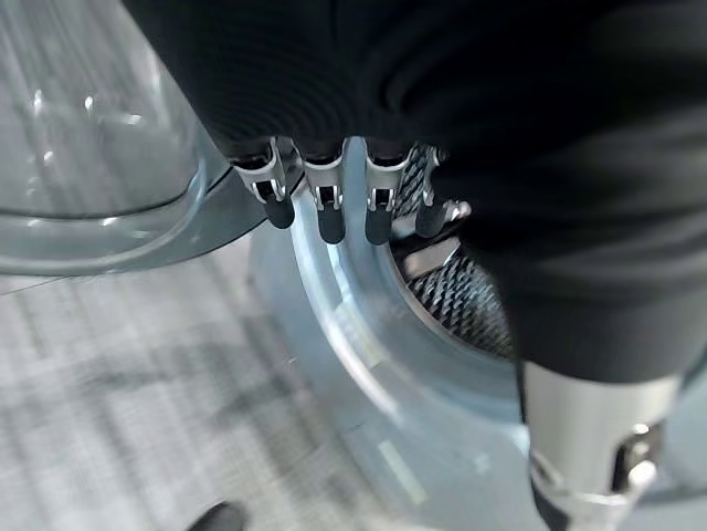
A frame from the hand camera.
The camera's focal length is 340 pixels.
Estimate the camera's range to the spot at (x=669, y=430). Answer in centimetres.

20.1 cm

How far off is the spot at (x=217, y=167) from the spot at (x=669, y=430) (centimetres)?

39.1 cm

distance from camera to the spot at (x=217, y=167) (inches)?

12.7 in

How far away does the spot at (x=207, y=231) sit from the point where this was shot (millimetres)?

376 mm

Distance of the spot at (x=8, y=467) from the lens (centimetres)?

41.9 cm

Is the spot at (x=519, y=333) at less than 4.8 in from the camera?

Yep

